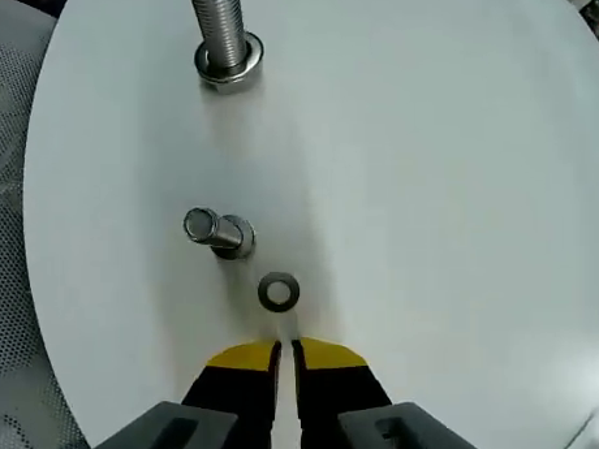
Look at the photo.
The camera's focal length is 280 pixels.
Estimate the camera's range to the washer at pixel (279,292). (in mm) Around 124 millimetres.
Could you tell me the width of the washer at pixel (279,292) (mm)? Roughly 19 millimetres.
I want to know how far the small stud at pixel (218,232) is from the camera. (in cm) Depth: 7.1 centimetres.
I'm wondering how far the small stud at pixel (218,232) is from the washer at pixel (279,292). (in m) Roughly 0.063 metres.
